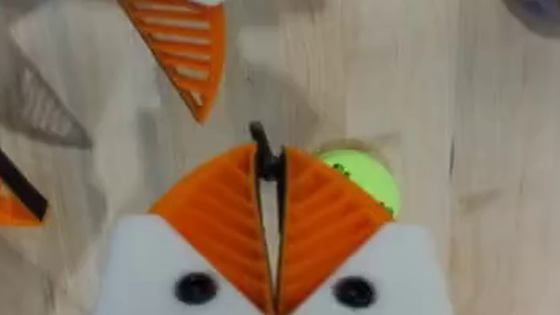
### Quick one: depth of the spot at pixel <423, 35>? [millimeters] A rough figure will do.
~450mm

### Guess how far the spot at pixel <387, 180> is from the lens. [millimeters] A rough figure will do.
~462mm

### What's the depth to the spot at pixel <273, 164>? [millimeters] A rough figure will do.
~186mm

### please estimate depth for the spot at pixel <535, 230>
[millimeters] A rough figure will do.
~527mm

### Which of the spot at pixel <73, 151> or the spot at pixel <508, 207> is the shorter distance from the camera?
the spot at pixel <73, 151>

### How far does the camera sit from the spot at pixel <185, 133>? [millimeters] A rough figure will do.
~439mm

